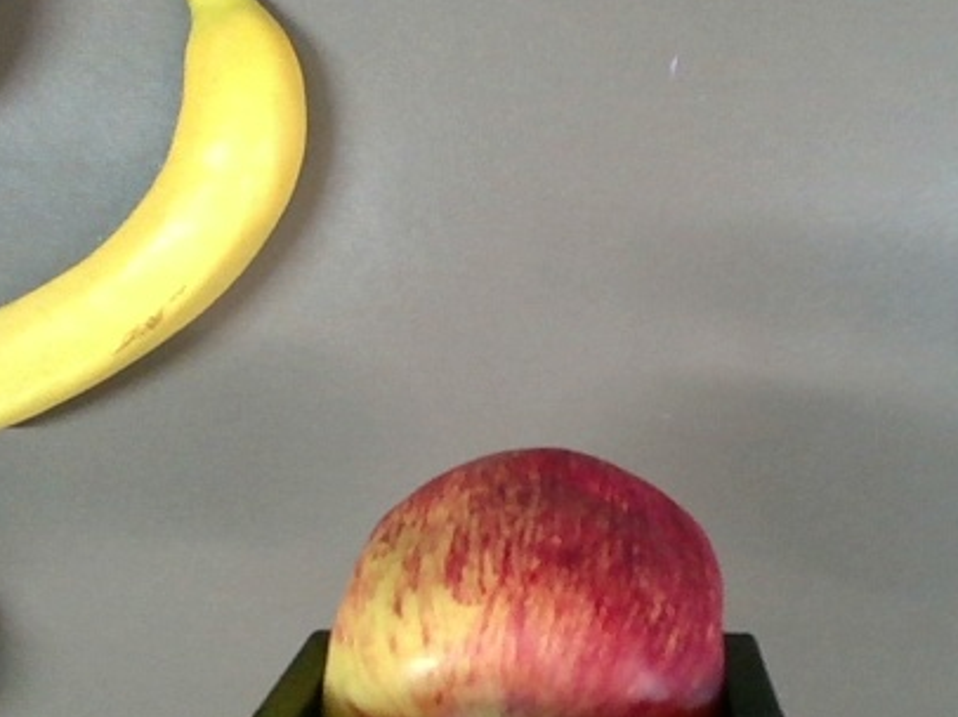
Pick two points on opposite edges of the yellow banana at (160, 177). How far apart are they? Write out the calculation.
Actual size ≈ 16.0 cm
Edge pixels: (6, 426), (265, 10)
Size in pixels = √((265 - 6)² + (426 - 10)²) = 490 px
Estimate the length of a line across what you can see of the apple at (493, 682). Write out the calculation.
Actual size ≈ 5.8 cm
Edge pixels: (326, 682), (723, 682)
Size in pixels = 723 - 326 = 397 px
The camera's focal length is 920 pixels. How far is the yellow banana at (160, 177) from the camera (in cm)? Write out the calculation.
Distance from the camera = focal length · actual size / size in pixels = 920 · 16.0 / 490 = 30.0 cm
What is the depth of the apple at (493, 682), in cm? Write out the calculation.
Distance from the camera = focal length · actual size / size in pixels = 920 · 5.8 / 397 = 13.4 cm
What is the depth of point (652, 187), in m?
0.322
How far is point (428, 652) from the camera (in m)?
0.126
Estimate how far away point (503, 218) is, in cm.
32.2
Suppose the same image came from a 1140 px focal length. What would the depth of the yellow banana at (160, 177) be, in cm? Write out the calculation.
Distance from the camera = focal length · actual size / size in pixels = 1140 · 16.0 / 490 = 37.2 cm
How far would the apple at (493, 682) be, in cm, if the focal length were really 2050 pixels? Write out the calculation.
Distance from the camera = focal length · actual size / size in pixels = 2050 · 5.8 / 397 = 29.9 cm
